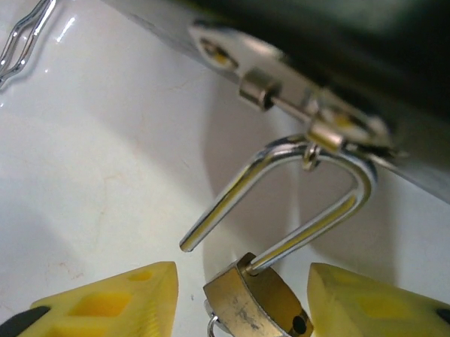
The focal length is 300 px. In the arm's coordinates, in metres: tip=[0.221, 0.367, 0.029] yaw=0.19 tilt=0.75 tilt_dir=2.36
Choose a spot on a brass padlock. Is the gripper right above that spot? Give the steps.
Brass padlock: at (259, 310)
Going straight down, the gripper lands at: (243, 276)
Offset right in the image ≈ 0.008 m
Offset up in the image ≈ -0.008 m
Image right, in the arm's axes = (cos(yaw), sin(yaw)) = (cos(0.19), sin(0.19)) = (0.982, 0.189)
Image up, in the arm's axes = (-sin(yaw), cos(yaw)) = (-0.189, 0.982)
Move = offset right × image right + offset up × image up = 0.008 × (0.982, 0.189) + (-0.008) × (-0.189, 0.982) = (0.009, -0.006) m
Goal = tip + move = (0.221, 0.367) + (0.009, -0.006) = (0.230, 0.361) m
Distance to move = √(0.009² + (-0.006)²) = 0.011 m
Lined up (within 0.02 m)? 0.011 < 0.02, so yes
